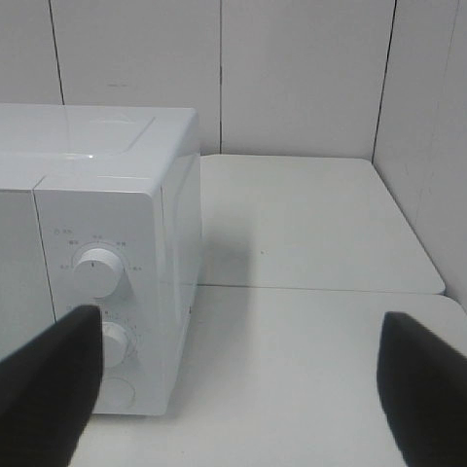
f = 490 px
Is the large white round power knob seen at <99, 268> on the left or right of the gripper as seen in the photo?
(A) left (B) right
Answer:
A
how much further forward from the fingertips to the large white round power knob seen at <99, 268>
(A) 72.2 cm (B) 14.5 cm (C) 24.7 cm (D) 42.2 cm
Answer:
C
